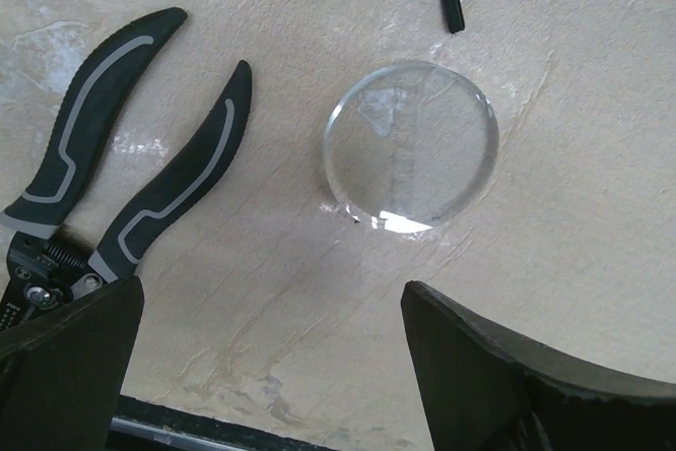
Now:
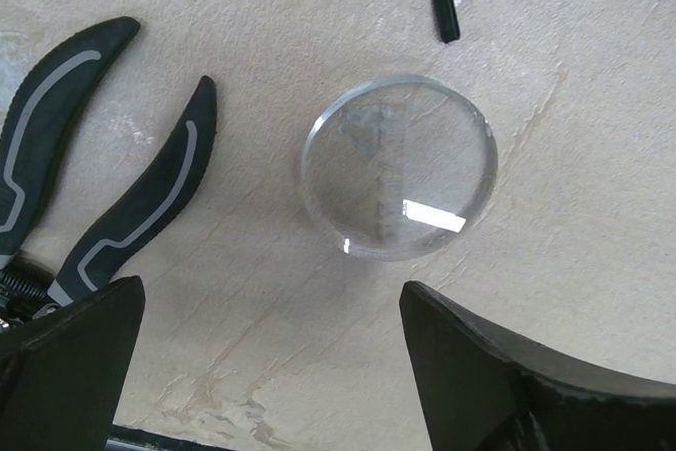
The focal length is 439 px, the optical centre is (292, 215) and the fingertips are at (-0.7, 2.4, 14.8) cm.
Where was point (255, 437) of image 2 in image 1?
[271, 413]
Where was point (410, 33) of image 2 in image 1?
[421, 24]
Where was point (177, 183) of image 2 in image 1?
[213, 157]
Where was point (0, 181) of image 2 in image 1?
[55, 154]
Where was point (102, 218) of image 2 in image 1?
[142, 191]
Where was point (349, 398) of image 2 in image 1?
[362, 373]
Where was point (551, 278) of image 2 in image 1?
[548, 252]
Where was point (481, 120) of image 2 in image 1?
[483, 102]
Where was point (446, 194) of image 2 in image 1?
[452, 170]
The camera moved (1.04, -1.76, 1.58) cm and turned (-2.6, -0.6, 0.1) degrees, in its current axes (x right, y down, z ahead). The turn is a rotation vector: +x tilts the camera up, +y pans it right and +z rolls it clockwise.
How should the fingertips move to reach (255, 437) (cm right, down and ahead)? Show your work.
In image 1: (271, 413)
Lens distortion: small
Without the rotation = (271, 413) rotated by (2.6, 0.6, -0.1) degrees = (276, 389)
Shift in y = 389 - 437 = -48 px
Pixels from centre = 389 - 215 = 174 px
Depth = (focal length · move down - pixels from centre · move ahead) / shift = (439 · (-1.76) - 174 · 1.58) / (-48) = (-772.64 - 274.92) / (-48) = -1047.56 / (-48) = 21.8 cm
Right of the camera = (x - centre x) · depth / focal length = (255 - 292) · 21.8 / 439 = -1.8 cm
Down from the camera = (y - centre y) · depth / focal length = (437 - 215) · 21.8 / 439 = 11.0 cm
From the fingertips = (right, down, depth) - fingertips = (-1.8, 11.0, 21.8) - (-0.7, 2.4, 14.8) = (-1.1, 8.6, 7.0) cm
Would closing now pinch that exact spot? no
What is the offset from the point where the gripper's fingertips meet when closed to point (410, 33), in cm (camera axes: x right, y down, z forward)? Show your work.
In image 1: (421, 24)
Lens distortion: small
Without the rotation = (421, 24) rotated by (2.6, 0.6, -0.1) degrees = (428, -1)
Shift in y = -1 - 33 = -34 px
Pixels from centre = -1 - 215 = -216 px
Depth = (focal length · move down - pixels from centre · move ahead) / shift = (439 · (-1.76) - (-216) · 1.58) / (-34) = (-772.64 - (-341.28)) / (-34) = -431.36 / (-34) = 12.7 cm
Right of the camera = (x - centre x) · depth / focal length = (410 - 292) · 12.7 / 439 = 3.4 cm
Down from the camera = (y - centre y) · depth / focal length = (33 - 215) · 12.7 / 439 = -5.3 cm
From the fingertips = (right, down, depth) - fingertips = (3.4, -5.3, 12.7) - (-0.7, 2.4, 14.8) = (4.1, -7.7, -2.1) cm
Would closing now pinch that exact spot? no
